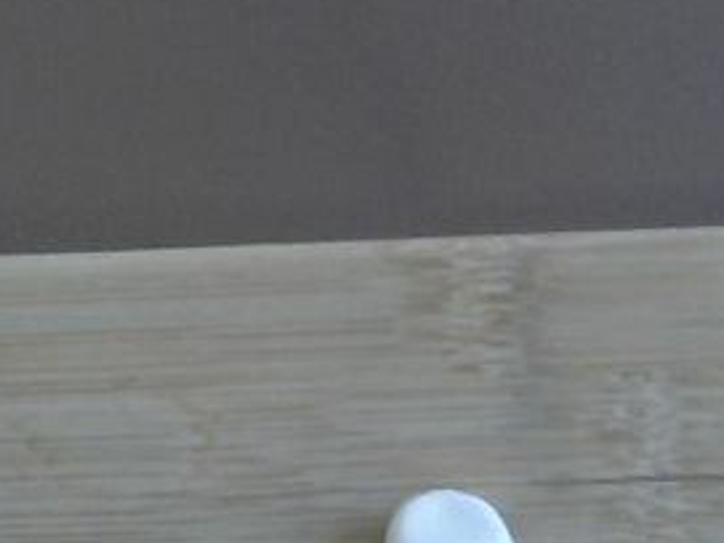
Work out how far pixel (339,381) is from the camera's viewpoint.

170 mm

What distance separates pixel (280,403) from the camera?

170 mm

At what distance from the camera does pixel (373,469) appear?

169 mm

what depth is pixel (195,347) at

171 mm

